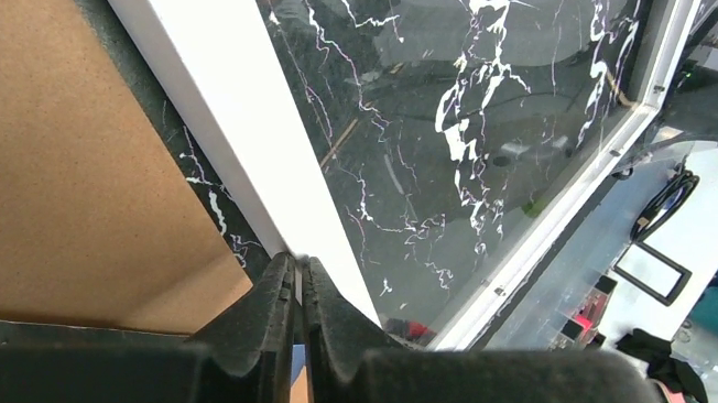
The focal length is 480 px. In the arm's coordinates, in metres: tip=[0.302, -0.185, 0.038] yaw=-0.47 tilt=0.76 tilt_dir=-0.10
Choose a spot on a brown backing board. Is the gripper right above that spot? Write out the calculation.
Brown backing board: pixel (19, 191)
Spot straight below the gripper: (255, 228)
Gap right in the picture ~ -0.062 m
Gap up in the picture ~ 0.043 m
Picture right, in the arm's axes = (cos(yaw), sin(yaw)) = (cos(-0.47), sin(-0.47)) = (0.892, -0.453)
Picture up, in the arm's axes = (-sin(yaw), cos(yaw)) = (0.453, 0.892)
Move = gap right * picture right + gap up * picture up = -0.062 * (0.892, -0.453) + 0.043 * (0.453, 0.892) = (-0.036, 0.066) m
Goal = tip + move = (0.302, -0.185) + (-0.036, 0.066) = (0.266, -0.119) m
Distance to move = sqrt((-0.036)**2 + 0.066**2) = 0.075 m
Lined up (within 0.02 m)? 0.075 >= 0.02, so no
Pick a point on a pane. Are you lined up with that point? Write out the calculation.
Pane: pixel (457, 40)
Spot straight below the gripper: (255, 228)
Gap right in the picture ~ 0.103 m
Gap up in the picture ~ 0.044 m
Picture right, in the arm's axes = (cos(yaw), sin(yaw)) = (cos(-0.47), sin(-0.47)) = (0.892, -0.453)
Picture up, in the arm's axes = (-sin(yaw), cos(yaw)) = (0.453, 0.892)
Move = gap right * picture right + gap up * picture up = 0.103 * (0.892, -0.453) + 0.044 * (0.453, 0.892) = (0.112, -0.007) m
Goal = tip + move = (0.302, -0.185) + (0.112, -0.007) = (0.414, -0.192) m
Distance to move = sqrt(0.112**2 + (-0.007)**2) = 0.112 m
Lined up (within 0.02 m)? 0.112 >= 0.02, so no
